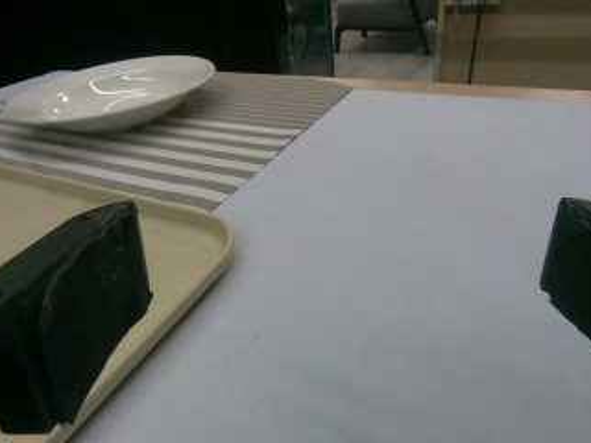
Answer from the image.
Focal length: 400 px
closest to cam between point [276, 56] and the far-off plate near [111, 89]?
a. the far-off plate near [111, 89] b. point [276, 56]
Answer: a
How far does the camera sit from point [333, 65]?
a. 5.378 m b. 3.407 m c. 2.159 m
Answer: c
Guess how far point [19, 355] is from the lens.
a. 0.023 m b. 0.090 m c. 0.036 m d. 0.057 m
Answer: d
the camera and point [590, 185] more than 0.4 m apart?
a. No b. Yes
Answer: a
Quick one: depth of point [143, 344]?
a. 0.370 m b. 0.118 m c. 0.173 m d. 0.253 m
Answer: c
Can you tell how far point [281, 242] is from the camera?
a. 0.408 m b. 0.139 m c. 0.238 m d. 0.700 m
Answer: c
